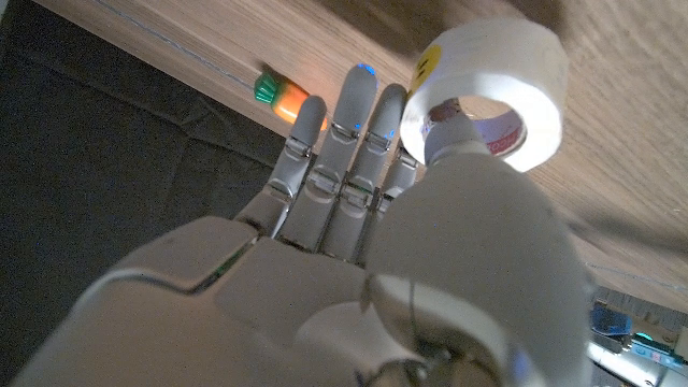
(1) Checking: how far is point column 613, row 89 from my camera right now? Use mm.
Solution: 117 mm.
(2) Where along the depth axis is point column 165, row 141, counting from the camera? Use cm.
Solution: 58.5 cm.
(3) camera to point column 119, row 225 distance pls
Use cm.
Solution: 57.8 cm.
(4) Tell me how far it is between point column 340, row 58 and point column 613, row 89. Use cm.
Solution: 16.7 cm.
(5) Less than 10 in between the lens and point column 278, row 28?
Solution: Yes.
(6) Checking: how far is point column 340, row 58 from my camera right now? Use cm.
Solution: 19.4 cm.
